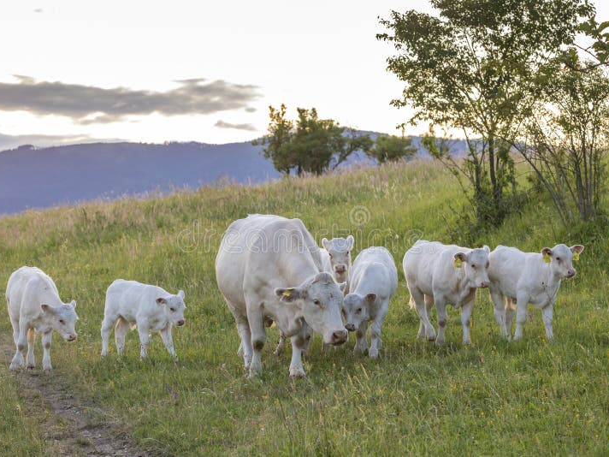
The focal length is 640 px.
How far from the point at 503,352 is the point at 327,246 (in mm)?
4386

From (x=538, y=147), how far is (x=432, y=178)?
35.7ft

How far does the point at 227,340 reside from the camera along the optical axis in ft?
40.3

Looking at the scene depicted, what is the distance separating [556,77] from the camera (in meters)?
14.6

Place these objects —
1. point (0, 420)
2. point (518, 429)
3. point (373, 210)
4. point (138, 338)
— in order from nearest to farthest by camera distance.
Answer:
point (518, 429)
point (0, 420)
point (138, 338)
point (373, 210)

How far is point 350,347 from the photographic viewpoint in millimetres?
10974

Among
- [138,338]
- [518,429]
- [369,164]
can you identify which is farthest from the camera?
[369,164]

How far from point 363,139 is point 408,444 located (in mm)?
53343

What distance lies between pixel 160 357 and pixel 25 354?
9.36 feet

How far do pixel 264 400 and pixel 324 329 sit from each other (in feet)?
3.92

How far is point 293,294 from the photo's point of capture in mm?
8758

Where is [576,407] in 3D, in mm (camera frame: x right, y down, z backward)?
(2920, 1927, -6898)

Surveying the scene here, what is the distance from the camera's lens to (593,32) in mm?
5287

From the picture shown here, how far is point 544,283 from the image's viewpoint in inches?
392

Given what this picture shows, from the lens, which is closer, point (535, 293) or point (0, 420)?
point (0, 420)

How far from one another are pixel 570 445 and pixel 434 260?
5.25 meters

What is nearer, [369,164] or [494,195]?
[494,195]

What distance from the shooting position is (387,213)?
68.4ft

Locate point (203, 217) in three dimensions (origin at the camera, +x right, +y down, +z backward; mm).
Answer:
(-4089, -435, -26152)

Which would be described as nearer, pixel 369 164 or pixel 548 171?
pixel 548 171

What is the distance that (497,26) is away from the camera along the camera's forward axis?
17033mm

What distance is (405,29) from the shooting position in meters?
17.9

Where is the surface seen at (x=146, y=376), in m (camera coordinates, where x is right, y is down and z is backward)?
(-2.43, 2.29, -9.91)
